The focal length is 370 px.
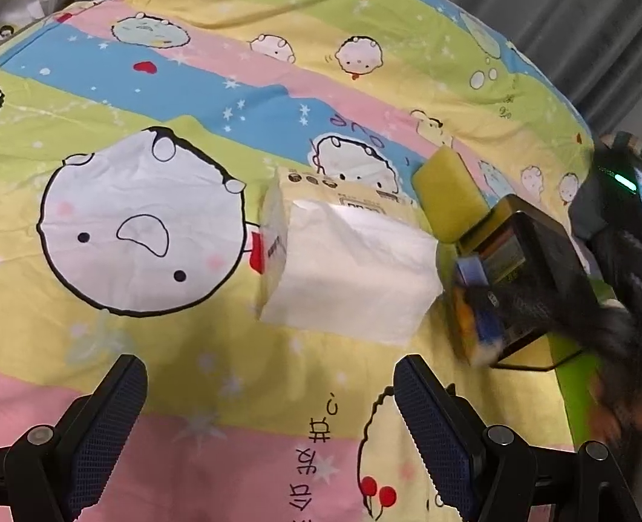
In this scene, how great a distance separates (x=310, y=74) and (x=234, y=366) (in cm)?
40.5

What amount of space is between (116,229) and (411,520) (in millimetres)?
266

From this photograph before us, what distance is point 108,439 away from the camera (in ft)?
0.249

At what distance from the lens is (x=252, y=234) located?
268 millimetres

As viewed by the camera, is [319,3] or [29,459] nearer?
[29,459]

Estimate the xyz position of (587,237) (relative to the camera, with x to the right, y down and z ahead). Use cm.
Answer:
(74.6, -6.3, 84.4)

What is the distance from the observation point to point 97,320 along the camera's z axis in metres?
0.176

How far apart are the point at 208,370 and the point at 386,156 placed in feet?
1.046

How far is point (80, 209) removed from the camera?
0.204m

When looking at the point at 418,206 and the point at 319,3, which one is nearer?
the point at 418,206

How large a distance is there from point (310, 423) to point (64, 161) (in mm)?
242

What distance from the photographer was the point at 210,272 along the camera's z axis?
0.763ft

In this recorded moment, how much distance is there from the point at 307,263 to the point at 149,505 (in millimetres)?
154

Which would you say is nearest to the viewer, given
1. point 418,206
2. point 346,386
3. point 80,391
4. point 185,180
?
point 80,391

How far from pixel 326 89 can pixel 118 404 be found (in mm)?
448

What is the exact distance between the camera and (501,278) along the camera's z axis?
0.323 meters

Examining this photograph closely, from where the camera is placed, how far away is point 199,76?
34.4cm

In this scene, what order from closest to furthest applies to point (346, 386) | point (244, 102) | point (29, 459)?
point (29, 459) < point (346, 386) < point (244, 102)

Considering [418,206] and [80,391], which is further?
[418,206]

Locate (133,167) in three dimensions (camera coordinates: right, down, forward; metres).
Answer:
(-0.136, -0.069, 0.242)

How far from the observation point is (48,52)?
25.1 cm

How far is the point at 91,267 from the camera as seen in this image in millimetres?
190

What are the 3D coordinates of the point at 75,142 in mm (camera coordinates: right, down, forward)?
(-182, -91, 226)
